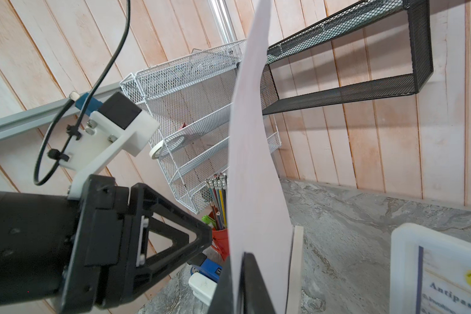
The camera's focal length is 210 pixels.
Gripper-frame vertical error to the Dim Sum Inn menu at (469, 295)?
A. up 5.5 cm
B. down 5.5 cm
B
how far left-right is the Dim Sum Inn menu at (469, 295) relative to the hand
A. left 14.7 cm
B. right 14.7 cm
B
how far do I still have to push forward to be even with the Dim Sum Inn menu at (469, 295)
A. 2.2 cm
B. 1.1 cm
A
